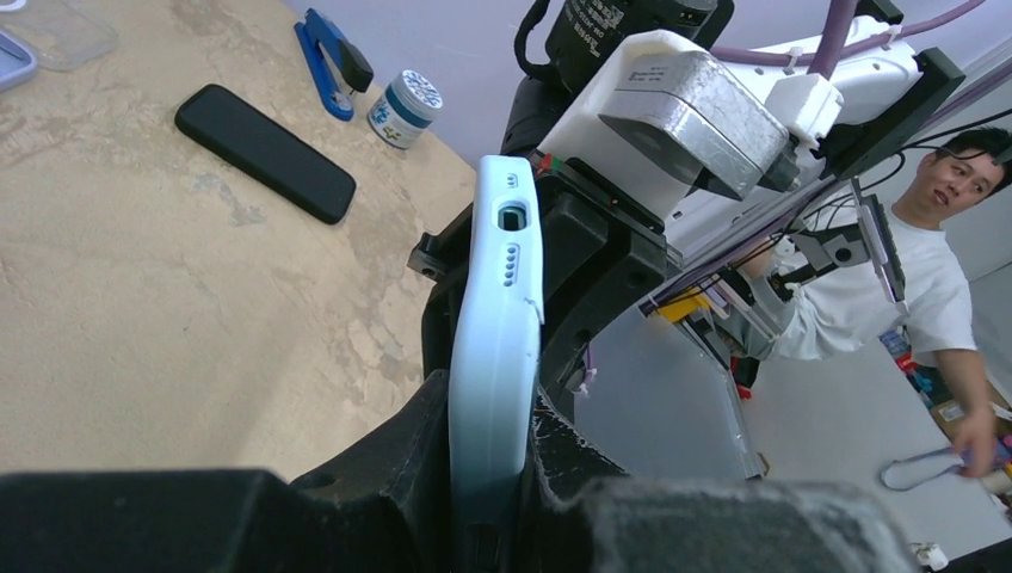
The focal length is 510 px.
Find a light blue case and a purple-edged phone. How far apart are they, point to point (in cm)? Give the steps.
Light blue case: pixel (497, 340), depth ≈ 7.1 cm
Purple-edged phone: pixel (26, 65), depth ≈ 34.0 cm
Gap across the image ≈ 35.9 cm
Depth gap = 34.0 - 7.1 = 26.9 cm
Straight-line distance = √(gap across the image² + depth gap²) = √(35.9² + 26.9²) = 44.9 cm
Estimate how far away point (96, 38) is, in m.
0.395
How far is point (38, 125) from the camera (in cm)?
32.7
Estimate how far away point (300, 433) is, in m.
0.337
